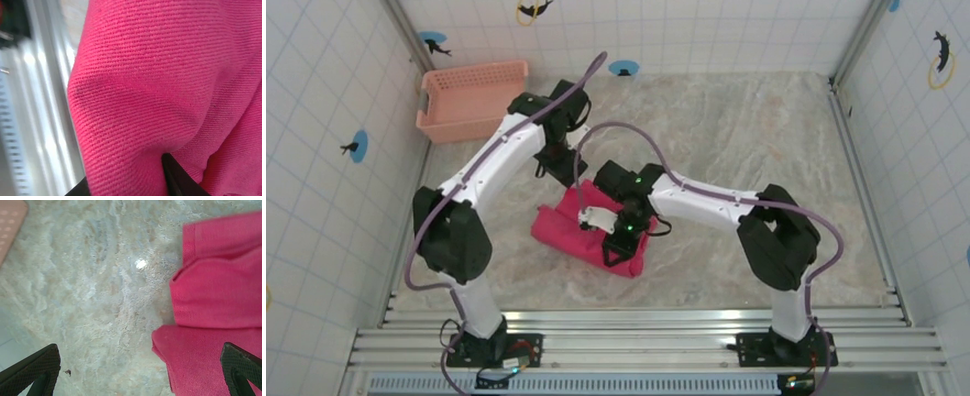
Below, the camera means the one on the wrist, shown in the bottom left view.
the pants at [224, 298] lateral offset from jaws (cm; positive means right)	10
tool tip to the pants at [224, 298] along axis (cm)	10
